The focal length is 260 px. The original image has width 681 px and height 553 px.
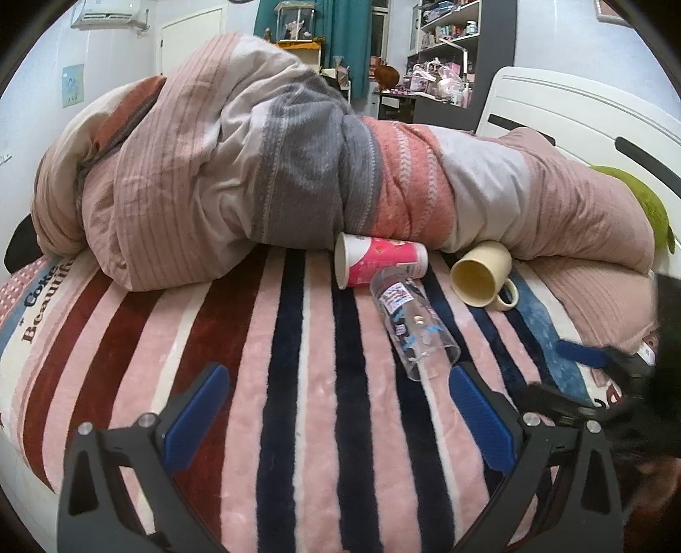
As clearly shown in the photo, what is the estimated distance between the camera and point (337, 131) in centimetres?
28.7

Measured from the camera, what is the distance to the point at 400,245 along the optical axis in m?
0.357

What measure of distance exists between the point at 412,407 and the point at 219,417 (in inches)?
7.62

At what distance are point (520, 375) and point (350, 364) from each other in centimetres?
22.3

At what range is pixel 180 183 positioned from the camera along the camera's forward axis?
0.230 m

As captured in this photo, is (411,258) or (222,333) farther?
(411,258)

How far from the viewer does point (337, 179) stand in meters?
0.297

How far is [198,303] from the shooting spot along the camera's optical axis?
0.319 metres

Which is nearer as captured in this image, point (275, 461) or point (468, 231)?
point (275, 461)

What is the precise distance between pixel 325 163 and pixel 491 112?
1.389 meters

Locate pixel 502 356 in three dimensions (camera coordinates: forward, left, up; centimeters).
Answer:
(28.7, -21.5, -9.1)

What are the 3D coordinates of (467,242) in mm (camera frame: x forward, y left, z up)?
(381, -207, 72)

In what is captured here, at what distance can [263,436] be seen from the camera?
0.205 m

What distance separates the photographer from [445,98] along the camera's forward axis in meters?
1.118

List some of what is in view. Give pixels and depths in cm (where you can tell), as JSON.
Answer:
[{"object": "paper cup", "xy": [379, 266], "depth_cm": 34.3}, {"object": "rolled quilt", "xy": [255, 170], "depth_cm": 25.6}, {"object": "glass", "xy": [413, 328]}, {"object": "mug", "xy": [483, 272]}, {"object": "striped bed", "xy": [297, 383], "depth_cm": 25.3}]

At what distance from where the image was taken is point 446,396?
24.9 cm

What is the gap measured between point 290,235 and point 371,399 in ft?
0.740

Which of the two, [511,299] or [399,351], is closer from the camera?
[399,351]
